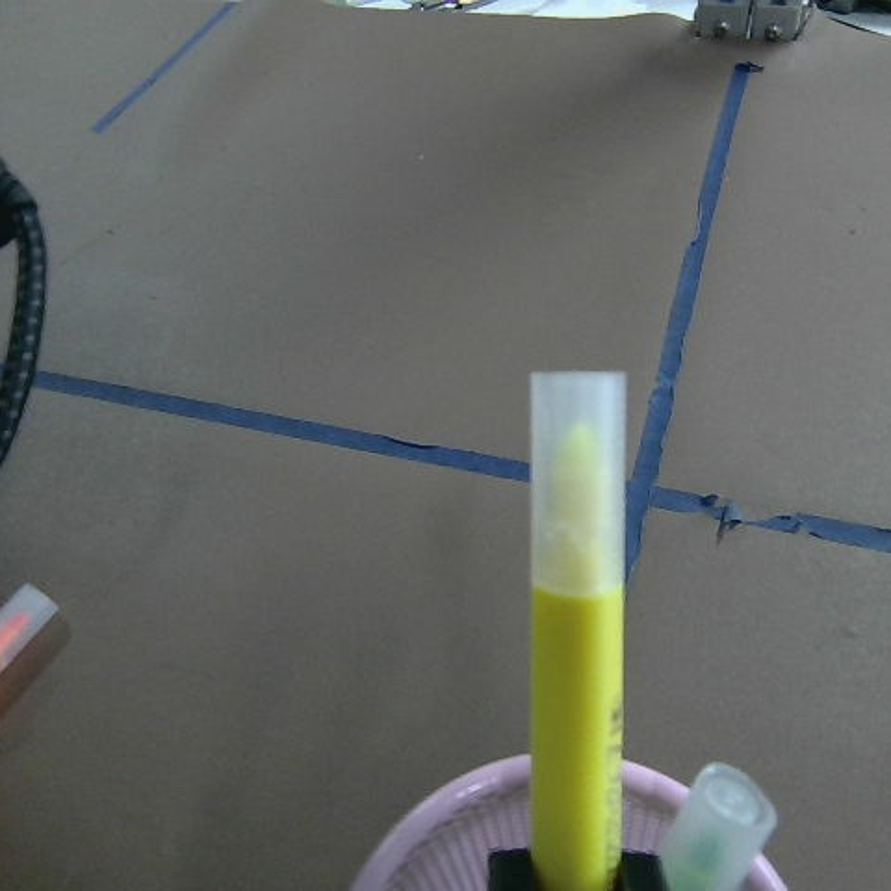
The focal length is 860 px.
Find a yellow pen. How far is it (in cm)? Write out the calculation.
Pixel: (578, 407)
Edges: (531, 631), (622, 631)
Size in pixels = 622 - 531 = 91 px
Actual size: about 1.3 cm
Depth = focal length * actual size / size in pixels = 860 * 1.3 / 91 = 12.3 cm
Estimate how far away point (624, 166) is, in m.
0.486
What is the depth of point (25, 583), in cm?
33.6
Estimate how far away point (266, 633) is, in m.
0.314
